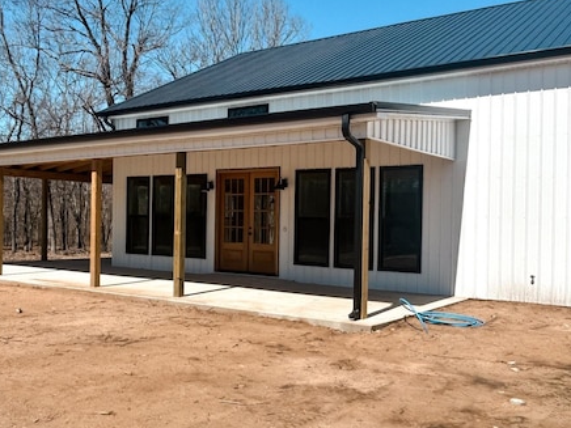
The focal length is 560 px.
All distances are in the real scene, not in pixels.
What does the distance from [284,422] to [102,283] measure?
7604mm

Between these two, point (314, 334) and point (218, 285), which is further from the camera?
point (218, 285)

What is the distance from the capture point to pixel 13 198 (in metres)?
24.1

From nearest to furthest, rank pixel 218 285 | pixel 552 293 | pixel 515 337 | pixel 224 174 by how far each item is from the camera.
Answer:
pixel 515 337, pixel 552 293, pixel 218 285, pixel 224 174

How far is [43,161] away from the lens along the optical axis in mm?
11021

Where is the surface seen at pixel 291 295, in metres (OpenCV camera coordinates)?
(0.10, 1.33, 9.13)

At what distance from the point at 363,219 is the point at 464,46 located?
519 centimetres

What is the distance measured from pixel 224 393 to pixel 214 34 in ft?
87.1

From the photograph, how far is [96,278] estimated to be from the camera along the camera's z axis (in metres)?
10.1

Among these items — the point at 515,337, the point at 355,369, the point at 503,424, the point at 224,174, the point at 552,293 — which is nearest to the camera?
the point at 503,424

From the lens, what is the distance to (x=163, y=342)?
630 cm

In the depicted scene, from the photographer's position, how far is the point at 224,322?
7.39 m

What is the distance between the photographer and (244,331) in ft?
22.5

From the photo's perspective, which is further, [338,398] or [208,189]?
[208,189]

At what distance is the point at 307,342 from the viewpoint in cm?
632

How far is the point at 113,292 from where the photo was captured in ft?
31.0

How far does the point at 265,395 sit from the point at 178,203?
5056 mm

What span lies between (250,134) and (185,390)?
13.7 ft

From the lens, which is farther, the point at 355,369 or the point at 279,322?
the point at 279,322

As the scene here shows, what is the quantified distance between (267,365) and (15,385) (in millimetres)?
2214

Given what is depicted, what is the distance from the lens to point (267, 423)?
153 inches

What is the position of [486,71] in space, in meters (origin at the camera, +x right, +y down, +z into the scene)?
(3.25, -2.31, 9.04)

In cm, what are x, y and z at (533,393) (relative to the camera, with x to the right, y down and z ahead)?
(204, 147, 457)
